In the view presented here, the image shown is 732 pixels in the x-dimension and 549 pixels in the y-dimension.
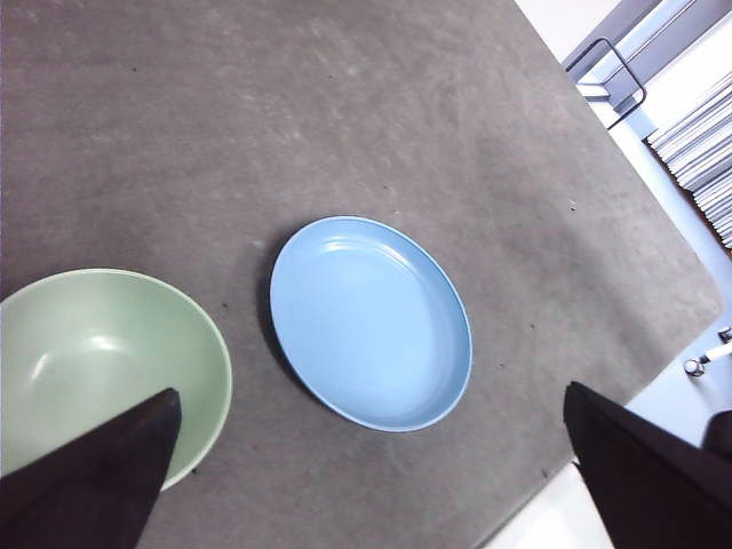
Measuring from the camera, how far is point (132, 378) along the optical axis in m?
0.348

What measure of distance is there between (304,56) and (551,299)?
0.414 m

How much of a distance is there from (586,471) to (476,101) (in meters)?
0.741

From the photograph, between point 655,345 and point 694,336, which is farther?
point 694,336

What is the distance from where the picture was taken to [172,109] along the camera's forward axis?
0.474 metres

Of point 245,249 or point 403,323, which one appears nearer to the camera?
point 245,249

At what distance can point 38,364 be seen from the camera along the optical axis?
0.318 m

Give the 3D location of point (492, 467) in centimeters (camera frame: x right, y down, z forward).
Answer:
(10.5, 17.2, 46.6)

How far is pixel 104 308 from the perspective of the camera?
33.3cm

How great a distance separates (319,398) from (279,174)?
0.230 metres

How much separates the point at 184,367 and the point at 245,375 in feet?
0.166

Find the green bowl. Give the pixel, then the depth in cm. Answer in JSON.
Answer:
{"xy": [97, 355], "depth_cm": 34.0}

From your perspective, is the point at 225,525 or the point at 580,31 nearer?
the point at 225,525

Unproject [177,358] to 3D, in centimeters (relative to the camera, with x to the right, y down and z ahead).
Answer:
(-13.3, 5.7, 35.3)

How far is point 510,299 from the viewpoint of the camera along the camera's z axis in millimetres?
596

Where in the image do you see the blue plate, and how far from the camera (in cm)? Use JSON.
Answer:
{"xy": [368, 323], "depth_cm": 46.7}

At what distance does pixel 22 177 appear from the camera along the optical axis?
37.4cm

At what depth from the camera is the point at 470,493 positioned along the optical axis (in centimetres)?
44.0

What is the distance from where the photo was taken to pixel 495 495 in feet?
1.483
